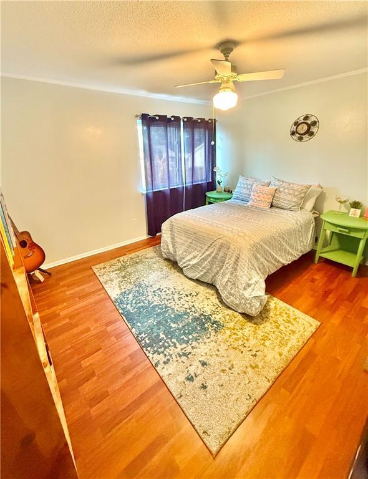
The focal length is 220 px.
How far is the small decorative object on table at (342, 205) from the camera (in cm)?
290.0
